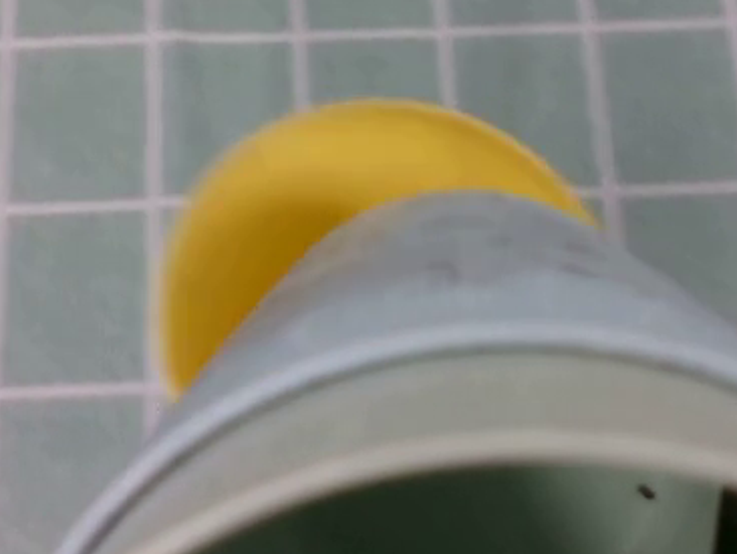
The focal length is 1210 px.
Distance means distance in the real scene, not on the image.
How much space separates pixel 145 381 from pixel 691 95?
17.0cm

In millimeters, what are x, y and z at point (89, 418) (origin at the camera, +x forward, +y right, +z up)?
(309, -71, -36)

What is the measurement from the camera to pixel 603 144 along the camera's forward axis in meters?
0.34

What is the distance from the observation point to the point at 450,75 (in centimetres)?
34.3

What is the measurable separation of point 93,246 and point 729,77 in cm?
18.3

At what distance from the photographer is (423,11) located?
1.147 feet

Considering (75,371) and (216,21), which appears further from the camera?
(216,21)

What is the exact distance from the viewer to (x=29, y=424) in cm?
30.8

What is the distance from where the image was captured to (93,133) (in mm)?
334

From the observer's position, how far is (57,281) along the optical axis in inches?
12.61

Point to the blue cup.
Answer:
(484, 268)

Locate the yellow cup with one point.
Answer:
(282, 220)

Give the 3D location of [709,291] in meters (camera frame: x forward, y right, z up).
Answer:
(0.323, 0.089, -0.004)

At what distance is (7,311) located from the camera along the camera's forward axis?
0.32 m

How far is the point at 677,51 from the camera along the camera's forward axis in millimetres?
347

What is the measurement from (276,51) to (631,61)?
0.330ft

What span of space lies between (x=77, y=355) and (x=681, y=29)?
192mm
